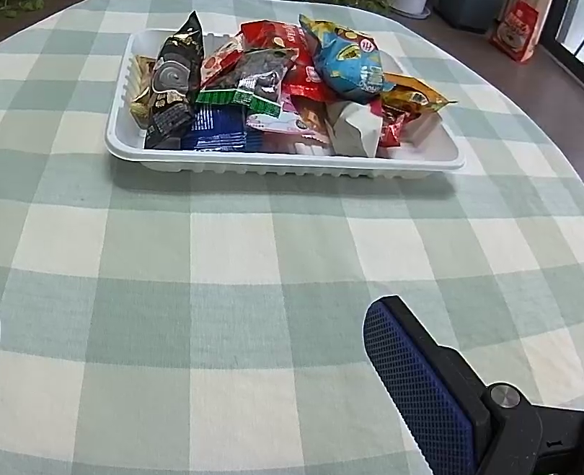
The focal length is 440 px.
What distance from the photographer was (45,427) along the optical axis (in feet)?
0.594

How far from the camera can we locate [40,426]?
18.0 centimetres

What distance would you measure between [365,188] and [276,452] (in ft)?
0.688

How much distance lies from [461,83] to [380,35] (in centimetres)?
12.9

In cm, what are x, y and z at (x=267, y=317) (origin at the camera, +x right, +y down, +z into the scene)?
(-1.3, 4.6, 25.4)

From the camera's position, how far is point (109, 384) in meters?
0.206

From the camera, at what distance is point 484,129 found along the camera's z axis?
1.476ft

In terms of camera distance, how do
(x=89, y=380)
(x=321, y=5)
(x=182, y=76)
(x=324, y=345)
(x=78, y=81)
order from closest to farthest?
(x=89, y=380) < (x=324, y=345) < (x=182, y=76) < (x=78, y=81) < (x=321, y=5)

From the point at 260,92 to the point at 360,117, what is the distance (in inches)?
3.09

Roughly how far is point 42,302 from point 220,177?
15.4 cm

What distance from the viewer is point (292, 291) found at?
270mm

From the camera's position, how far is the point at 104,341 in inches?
8.65

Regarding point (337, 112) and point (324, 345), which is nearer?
point (324, 345)

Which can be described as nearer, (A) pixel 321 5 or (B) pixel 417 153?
(B) pixel 417 153

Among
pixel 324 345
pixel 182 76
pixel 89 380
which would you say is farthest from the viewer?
pixel 182 76

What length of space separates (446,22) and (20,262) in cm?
240.4

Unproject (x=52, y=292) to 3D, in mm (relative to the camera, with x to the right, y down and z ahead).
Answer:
(-135, 35, 229)

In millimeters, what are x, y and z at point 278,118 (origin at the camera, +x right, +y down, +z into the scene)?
(-9, -88, 324)

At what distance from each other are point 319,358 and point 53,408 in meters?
0.142

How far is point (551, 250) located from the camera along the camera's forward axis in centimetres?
34.5

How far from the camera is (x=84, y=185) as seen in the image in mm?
287

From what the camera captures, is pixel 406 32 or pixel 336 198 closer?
pixel 336 198

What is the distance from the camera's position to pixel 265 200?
1.031 ft
